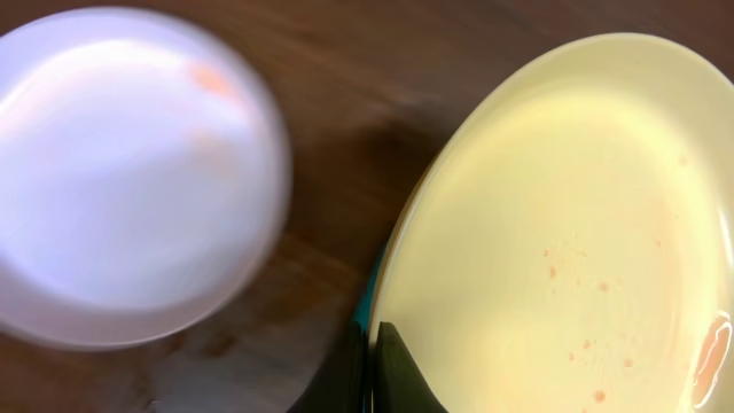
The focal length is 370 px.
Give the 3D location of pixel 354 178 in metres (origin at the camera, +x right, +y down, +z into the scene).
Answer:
(-0.010, -0.020, 0.247)

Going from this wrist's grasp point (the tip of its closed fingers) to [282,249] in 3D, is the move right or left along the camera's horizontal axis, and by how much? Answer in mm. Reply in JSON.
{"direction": "left", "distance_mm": 55}

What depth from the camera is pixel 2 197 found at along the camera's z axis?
0.724 feet

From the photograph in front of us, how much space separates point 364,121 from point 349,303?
12.1cm

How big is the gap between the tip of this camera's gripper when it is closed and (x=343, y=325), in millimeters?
150

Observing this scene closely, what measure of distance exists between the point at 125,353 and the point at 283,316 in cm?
9.7

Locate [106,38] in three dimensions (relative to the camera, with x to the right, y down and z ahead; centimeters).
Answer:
(-16.2, -10.4, 22.6)

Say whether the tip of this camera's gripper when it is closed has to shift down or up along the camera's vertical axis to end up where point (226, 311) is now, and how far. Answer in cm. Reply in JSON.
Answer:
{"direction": "down", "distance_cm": 3.1}

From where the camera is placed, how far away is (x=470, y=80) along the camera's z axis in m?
0.261

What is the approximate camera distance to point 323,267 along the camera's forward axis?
240 mm

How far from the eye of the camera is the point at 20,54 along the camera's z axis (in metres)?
0.223

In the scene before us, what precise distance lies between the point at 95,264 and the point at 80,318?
0.032m

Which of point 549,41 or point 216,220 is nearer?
point 216,220

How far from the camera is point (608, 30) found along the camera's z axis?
27.6 centimetres

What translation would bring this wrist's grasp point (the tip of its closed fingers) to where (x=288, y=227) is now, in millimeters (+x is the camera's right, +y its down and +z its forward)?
(-51, -21, 145)

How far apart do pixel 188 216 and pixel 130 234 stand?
0.119ft

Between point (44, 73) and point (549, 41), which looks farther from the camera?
point (549, 41)

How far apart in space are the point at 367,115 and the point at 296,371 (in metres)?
0.172

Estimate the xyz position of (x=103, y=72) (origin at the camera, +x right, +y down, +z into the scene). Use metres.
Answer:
(-0.165, -0.084, 0.229)

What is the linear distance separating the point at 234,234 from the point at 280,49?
0.126 metres

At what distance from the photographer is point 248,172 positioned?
0.785 feet

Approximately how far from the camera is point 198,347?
22.9 centimetres

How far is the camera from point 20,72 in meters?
0.224

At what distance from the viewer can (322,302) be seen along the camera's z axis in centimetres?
23.8

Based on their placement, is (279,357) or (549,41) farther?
(549,41)
